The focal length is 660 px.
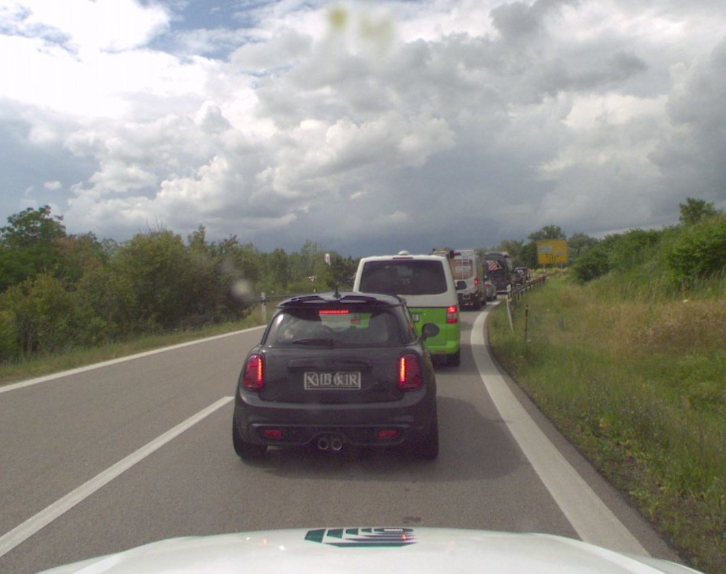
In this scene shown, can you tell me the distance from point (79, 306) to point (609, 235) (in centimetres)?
6129

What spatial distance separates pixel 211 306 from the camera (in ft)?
102

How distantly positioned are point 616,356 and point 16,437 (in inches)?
434

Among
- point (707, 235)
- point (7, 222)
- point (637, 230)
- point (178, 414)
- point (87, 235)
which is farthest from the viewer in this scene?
point (87, 235)

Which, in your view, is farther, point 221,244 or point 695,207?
point 695,207

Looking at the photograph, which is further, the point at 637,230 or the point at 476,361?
the point at 637,230

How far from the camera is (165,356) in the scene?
13.7m

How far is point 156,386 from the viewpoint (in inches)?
382

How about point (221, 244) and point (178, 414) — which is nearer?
point (178, 414)

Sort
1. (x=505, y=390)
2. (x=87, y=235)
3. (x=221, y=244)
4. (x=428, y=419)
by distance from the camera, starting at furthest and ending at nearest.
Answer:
(x=87, y=235)
(x=221, y=244)
(x=505, y=390)
(x=428, y=419)

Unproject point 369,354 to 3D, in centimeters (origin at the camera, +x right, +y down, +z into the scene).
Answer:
(5, 54, 540)

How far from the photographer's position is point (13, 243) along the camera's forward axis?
71.1 metres

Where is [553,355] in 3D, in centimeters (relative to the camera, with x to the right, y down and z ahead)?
(344, 123, 1217)

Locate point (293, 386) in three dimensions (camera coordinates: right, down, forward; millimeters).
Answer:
(-579, 798, 5428)

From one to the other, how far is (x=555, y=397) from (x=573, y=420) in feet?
3.92

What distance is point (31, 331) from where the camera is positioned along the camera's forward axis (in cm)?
2085

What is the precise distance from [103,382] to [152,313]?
20.2 m

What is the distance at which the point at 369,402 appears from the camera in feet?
17.4

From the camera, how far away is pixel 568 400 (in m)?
8.23

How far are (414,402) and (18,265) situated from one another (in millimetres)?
64996

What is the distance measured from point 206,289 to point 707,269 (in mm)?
20261

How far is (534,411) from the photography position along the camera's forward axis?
762 centimetres

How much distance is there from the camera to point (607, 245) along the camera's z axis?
7232 cm
